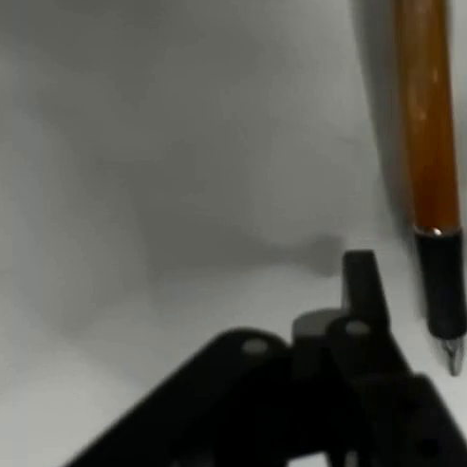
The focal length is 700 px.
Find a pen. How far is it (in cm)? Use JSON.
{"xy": [426, 104], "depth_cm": 16.4}
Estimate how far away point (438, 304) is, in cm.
18.9
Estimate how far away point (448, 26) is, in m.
0.169
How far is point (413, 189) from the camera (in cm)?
17.5
